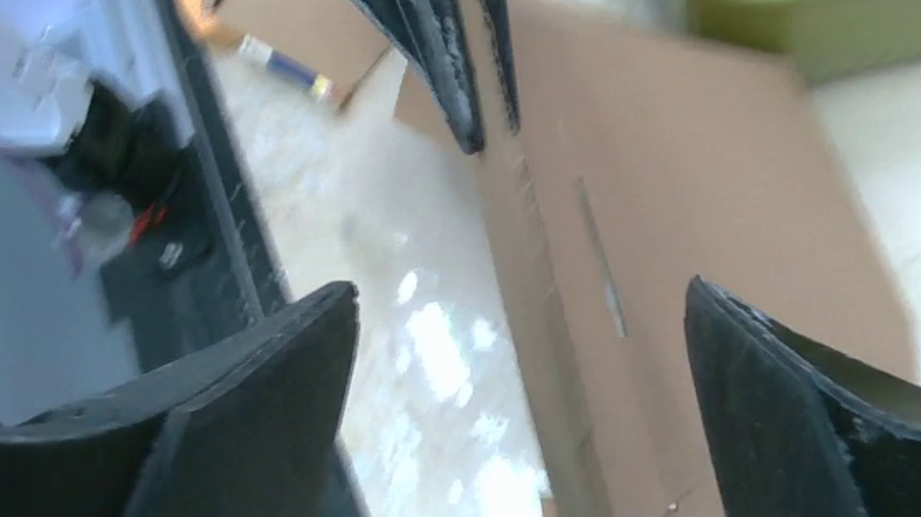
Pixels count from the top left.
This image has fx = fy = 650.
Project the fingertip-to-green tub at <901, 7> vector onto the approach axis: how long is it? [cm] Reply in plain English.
The fingertips would draw level with the green tub at <901, 7> after a forward move of 27.9 centimeters.
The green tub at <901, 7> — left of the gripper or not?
No.
